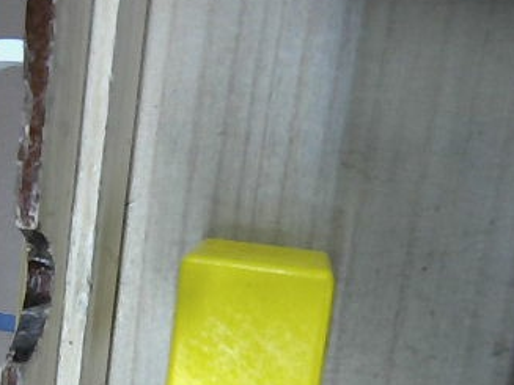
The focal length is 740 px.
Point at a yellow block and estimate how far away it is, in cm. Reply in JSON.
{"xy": [255, 304], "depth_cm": 22.6}
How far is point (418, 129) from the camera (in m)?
0.26
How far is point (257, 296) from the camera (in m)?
0.23
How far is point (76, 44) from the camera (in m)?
0.22
